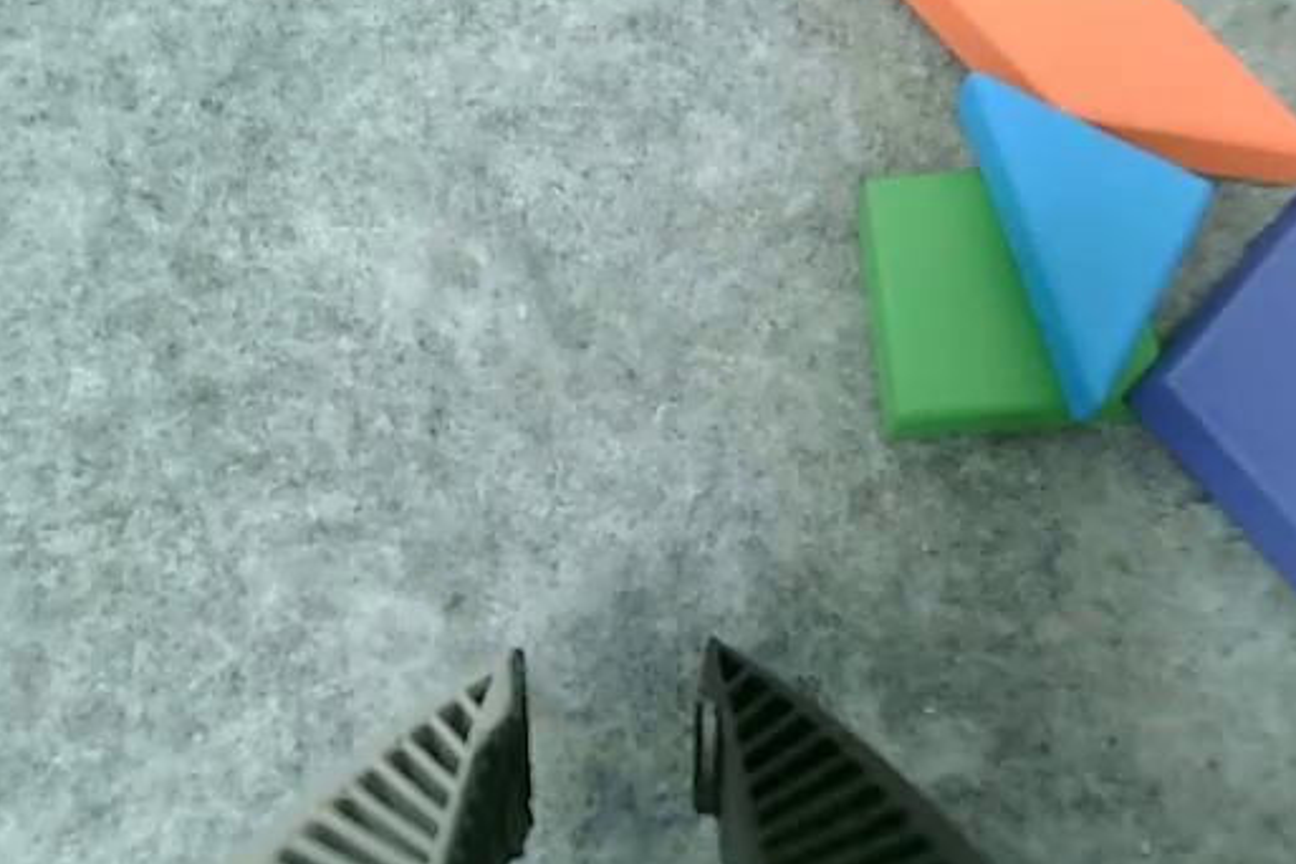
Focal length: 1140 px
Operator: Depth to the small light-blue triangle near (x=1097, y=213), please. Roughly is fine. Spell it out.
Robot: Five inches.
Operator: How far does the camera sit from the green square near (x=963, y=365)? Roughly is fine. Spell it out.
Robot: Six inches.
